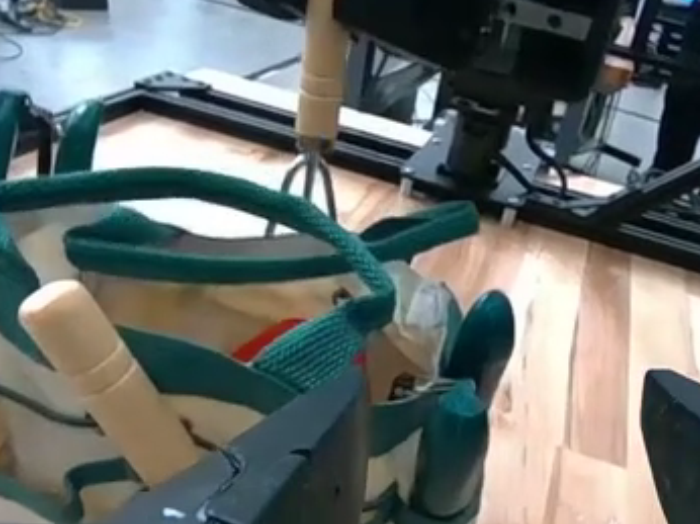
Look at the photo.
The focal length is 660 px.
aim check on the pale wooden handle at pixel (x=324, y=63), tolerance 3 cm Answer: no
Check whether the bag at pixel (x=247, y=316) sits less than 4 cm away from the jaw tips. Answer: no
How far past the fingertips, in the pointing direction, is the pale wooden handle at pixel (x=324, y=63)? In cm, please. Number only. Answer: 16.9
